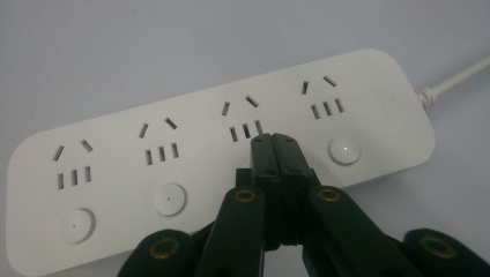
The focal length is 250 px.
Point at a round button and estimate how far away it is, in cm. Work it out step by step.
Position in the image: (170, 196)
Edge pixels: (170, 184), (170, 216)
Size in the image = 216 − 184 = 32 px
Physical size ≈ 1.4 cm
Depth = focal length × physical size ÷ size in the image = 250 × 1.4 ÷ 32 = 10.9 cm
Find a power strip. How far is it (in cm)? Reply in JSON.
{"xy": [119, 176], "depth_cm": 11.6}
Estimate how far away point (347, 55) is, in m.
0.133
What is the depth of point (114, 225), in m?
0.109
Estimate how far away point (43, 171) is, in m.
0.117
